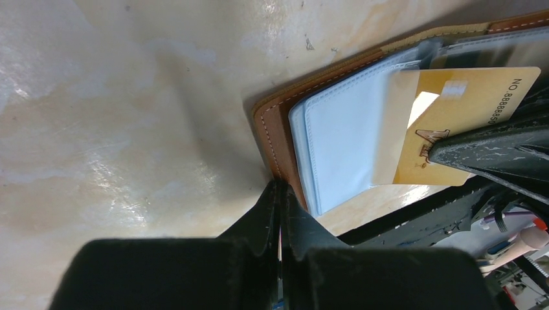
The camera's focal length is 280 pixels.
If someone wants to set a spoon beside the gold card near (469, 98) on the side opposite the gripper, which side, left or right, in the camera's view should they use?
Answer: right
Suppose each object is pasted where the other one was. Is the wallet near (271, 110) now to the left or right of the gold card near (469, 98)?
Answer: right
